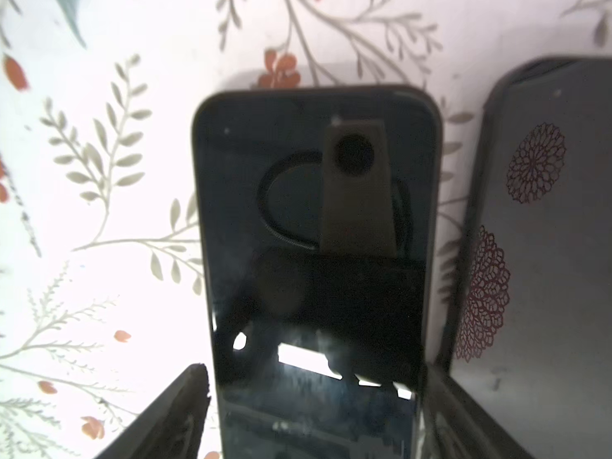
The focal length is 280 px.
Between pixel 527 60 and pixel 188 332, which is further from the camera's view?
pixel 188 332

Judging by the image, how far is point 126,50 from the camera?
0.085m

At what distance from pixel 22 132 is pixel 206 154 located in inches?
2.68

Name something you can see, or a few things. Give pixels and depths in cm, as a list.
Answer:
- flat phone (316, 240): 8.1 cm
- neighbour phone (586, 240): 7.7 cm

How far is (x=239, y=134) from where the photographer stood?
0.078m

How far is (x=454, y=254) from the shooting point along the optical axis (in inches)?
3.50

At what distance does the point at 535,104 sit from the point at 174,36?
0.103m

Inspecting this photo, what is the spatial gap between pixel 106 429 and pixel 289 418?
0.283 ft

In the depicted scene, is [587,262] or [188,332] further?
[188,332]

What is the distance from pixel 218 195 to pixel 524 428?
127 millimetres

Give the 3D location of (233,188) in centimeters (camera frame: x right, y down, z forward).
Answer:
(-2.1, -1.1, 8.2)

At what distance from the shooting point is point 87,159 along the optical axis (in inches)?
3.73

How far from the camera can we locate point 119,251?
102 mm

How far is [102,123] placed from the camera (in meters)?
0.091

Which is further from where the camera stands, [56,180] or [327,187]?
[56,180]

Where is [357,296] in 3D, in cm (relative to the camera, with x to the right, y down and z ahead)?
(1.6, 1.9, 8.2)

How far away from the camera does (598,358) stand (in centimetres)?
8.6

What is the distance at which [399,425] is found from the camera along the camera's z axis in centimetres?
9.0
